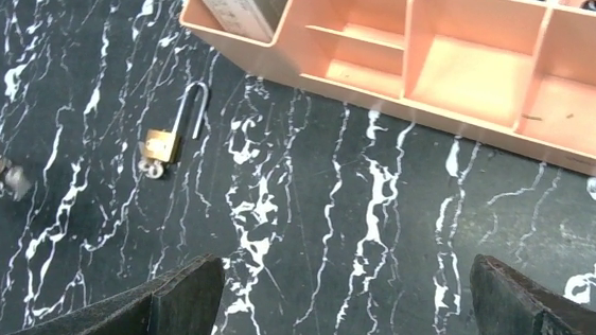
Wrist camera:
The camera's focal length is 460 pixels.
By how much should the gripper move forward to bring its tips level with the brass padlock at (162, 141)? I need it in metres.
0.236 meters
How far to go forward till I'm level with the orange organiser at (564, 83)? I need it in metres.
0.192 meters
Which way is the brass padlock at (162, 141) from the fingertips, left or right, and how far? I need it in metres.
Left by 0.176 meters
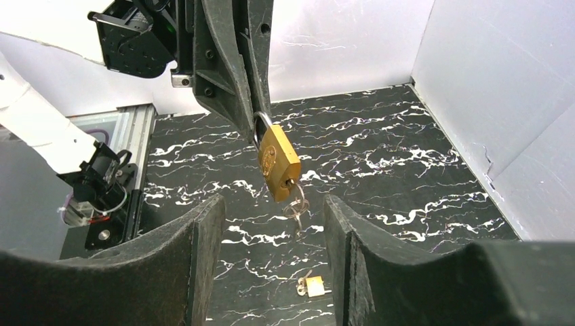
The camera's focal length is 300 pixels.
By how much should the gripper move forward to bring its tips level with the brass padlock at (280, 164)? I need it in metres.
0.024 meters
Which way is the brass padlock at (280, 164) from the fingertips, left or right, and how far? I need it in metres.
Right by 0.004 meters
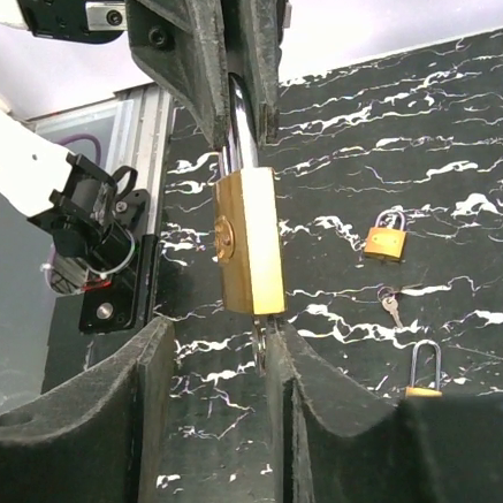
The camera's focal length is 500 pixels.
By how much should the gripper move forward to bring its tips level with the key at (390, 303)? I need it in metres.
0.202 meters
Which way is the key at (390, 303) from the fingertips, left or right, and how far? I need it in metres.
Right by 0.154 meters
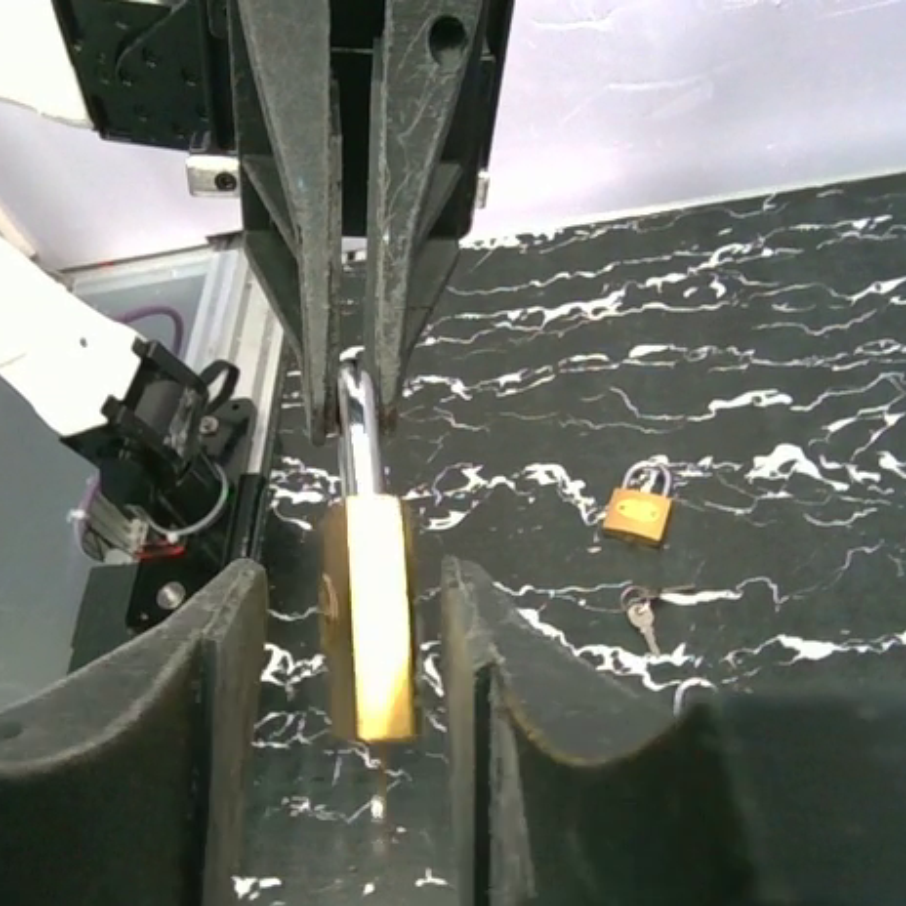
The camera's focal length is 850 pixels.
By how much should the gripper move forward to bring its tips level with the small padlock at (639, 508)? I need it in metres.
0.244 meters
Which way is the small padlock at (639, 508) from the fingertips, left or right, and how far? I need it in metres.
Right by 0.165 meters
